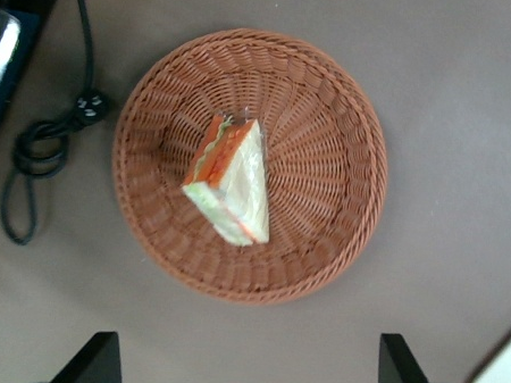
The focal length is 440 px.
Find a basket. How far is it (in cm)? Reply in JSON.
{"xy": [317, 146], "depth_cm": 48.9}
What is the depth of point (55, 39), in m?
0.500
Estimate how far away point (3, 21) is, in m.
0.395
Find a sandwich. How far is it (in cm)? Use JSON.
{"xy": [227, 182], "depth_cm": 39.5}
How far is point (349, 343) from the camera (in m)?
0.561
